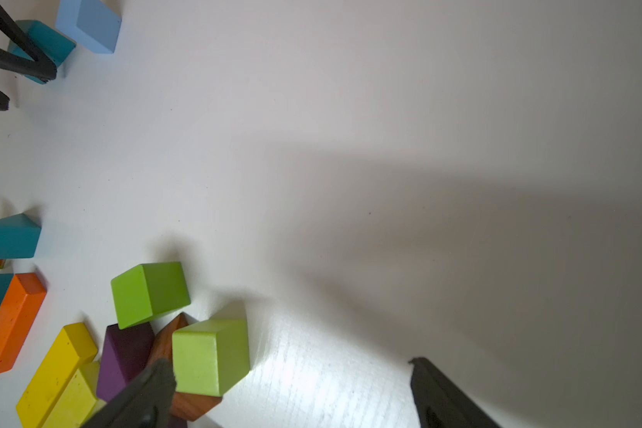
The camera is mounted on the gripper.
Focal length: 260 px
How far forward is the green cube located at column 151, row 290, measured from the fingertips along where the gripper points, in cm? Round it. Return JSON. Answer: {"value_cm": 6}
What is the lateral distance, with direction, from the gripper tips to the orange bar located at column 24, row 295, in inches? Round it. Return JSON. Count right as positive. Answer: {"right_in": -9}
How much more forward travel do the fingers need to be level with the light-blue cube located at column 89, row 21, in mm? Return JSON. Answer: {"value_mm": 187}
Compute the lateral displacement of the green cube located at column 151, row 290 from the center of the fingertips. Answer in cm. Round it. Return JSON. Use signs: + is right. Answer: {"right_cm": -8}
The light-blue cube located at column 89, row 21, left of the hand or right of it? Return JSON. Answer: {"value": "left"}
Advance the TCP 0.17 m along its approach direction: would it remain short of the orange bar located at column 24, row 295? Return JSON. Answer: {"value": false}
